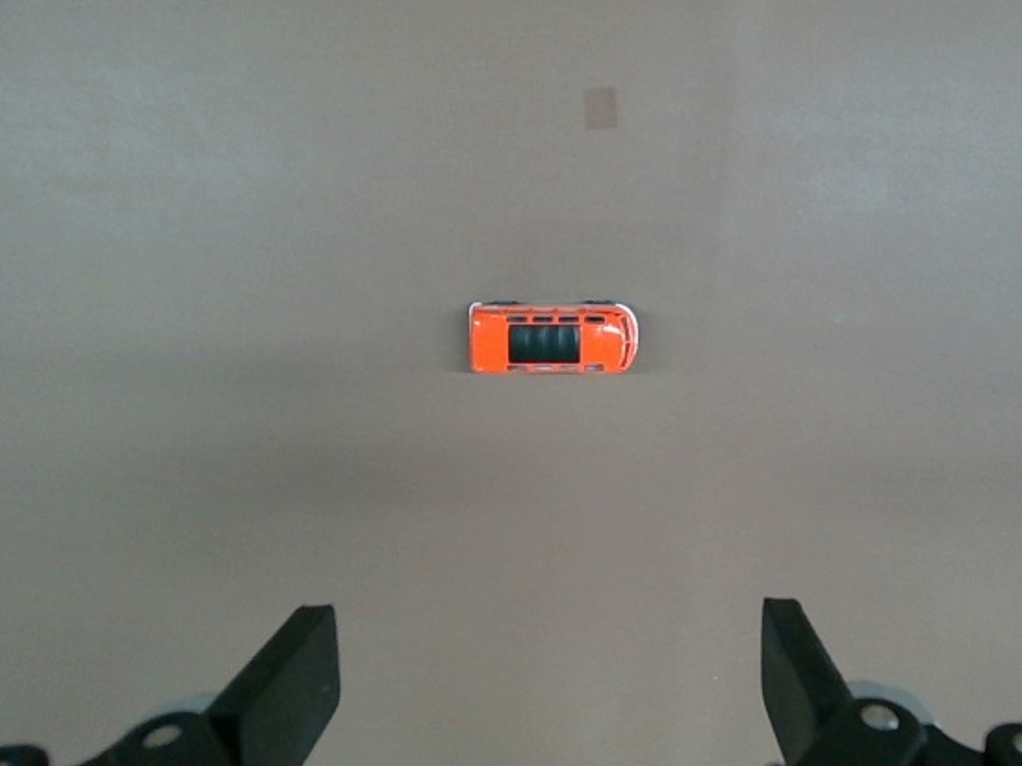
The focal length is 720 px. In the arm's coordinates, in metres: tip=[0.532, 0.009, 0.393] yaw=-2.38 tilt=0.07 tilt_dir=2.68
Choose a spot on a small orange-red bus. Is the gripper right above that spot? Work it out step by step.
Small orange-red bus: at (551, 342)
Where the gripper would land: (572, 355)
Offset right in the image: about -0.014 m
Offset up in the image: about 0.010 m
Image right, in the arm's axes = (cos(yaw), sin(yaw)) = (cos(-2.38), sin(-2.38)) = (-0.724, -0.690)
Image up, in the arm's axes = (-sin(yaw), cos(yaw)) = (0.690, -0.724)
Move = offset right * image right + offset up * image up = -0.014 * (-0.724, -0.690) + 0.010 * (0.690, -0.724) = (0.017, 0.002) m
Target = tip + move = (0.532, 0.009) + (0.017, 0.002) = (0.549, 0.011) m
Length of the move = sqrt(0.017^2 + 0.002^2) = 0.017 m
Lined up (within 0.02 m)? 0.017 < 0.02, so yes
